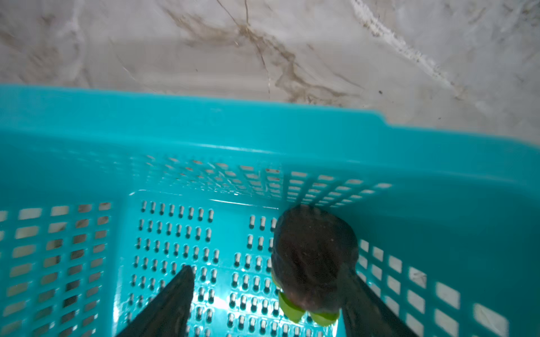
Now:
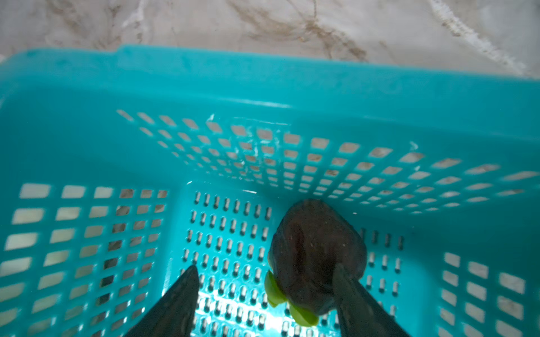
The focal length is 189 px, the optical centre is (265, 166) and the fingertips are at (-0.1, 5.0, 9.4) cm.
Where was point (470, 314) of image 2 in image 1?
[391, 286]
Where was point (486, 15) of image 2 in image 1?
[402, 15]
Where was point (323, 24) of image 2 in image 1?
[255, 29]
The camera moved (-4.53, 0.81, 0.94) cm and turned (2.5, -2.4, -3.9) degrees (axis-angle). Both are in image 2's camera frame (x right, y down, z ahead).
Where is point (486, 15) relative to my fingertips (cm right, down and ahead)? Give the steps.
Match in image 1: (402, 15)
Lens distortion: small
With the camera's turn undone = (402, 15) rotated by (-2.5, 2.4, 3.9) degrees = (420, 33)
Disparity in x = 420 − 486 = -66 px
Pixels from centre = 420 − 265 = 155 px
Depth = (focal length × move right − pixels from centre × move ahead) / disparity = (189 × (-4.53) − 155 × 0.94) / (-66) = (-856.17 − 145.7) / (-66) = -1001.87 / (-66) = 15.2 cm
Right of the camera ≈ 17.8 cm
Down from the camera ≈ -11.4 cm
From the fingertips = (right, down, depth) − fingertips = (17.8, -11.4, 15.2) − (-0.1, 5.0, 9.4) = (17.9, -16.4, 5.8) cm
Between the fingers? no
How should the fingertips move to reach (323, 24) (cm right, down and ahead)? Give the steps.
Match in image 1: (255, 29)
Lens distortion: small
With the camera's turn undone = (255, 29) rotated by (-2.5, 2.4, 3.9) degrees = (272, 41)
Disparity in x = 272 − 323 = -51 px
Pixels from centre = 272 − 265 = 7 px
Depth = (focal length × move right − pixels from centre × move ahead) / disparity = (189 × (-4.53) − 7 × 0.94) / (-51) = (-856.17 − 6.58) / (-51) = -862.75 / (-51) = 16.9 cm
Right of the camera ≈ 5.2 cm
Down from the camera ≈ -11.9 cm
From the fingertips = (right, down, depth) − fingertips = (5.2, -11.9, 16.9) − (-0.1, 5.0, 9.4) = (5.3, -16.9, 7.5) cm
Between the fingers? no
